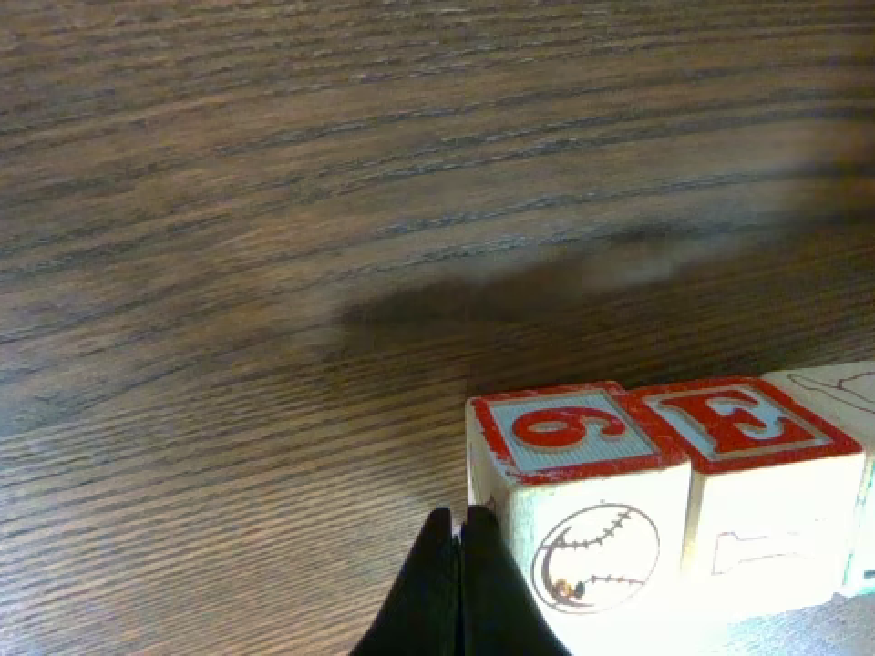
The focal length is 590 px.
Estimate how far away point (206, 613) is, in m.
0.105
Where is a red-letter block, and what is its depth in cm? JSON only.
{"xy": [779, 461], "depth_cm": 9.0}
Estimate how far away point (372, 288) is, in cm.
9.7
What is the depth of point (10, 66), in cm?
7.2
